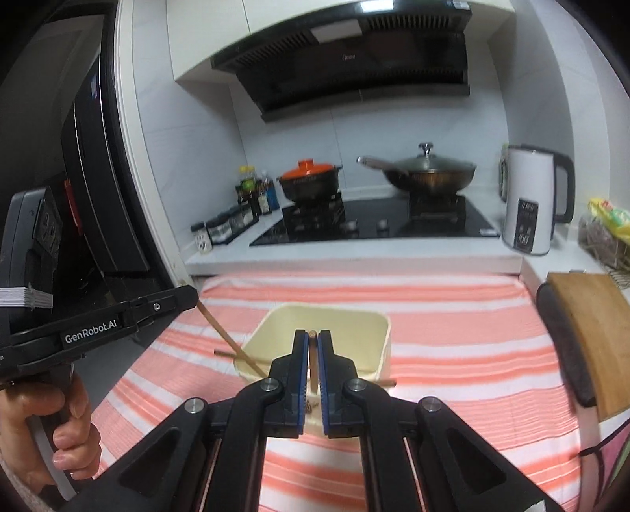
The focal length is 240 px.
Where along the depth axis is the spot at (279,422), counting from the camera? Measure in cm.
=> 6.4
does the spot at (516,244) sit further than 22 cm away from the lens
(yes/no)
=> yes
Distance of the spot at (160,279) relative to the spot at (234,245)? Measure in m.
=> 0.330
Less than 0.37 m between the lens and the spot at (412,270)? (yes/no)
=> no
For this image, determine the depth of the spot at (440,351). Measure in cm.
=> 33.2
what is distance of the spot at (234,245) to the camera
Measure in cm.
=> 81.6
